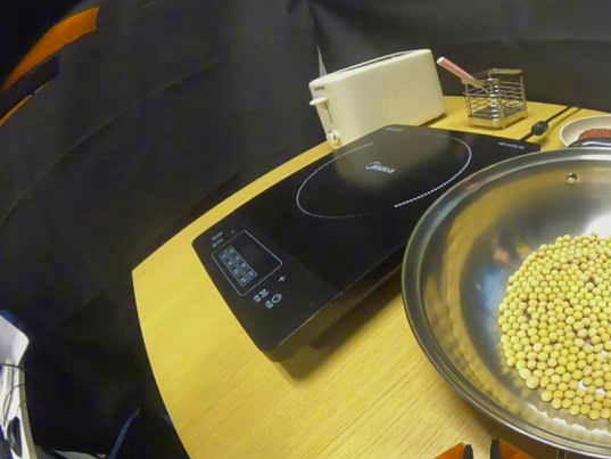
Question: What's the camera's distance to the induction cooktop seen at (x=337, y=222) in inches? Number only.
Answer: 13

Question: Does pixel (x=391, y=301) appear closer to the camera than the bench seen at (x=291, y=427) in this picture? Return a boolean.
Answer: False

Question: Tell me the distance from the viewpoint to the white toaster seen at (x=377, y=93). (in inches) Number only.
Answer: 21

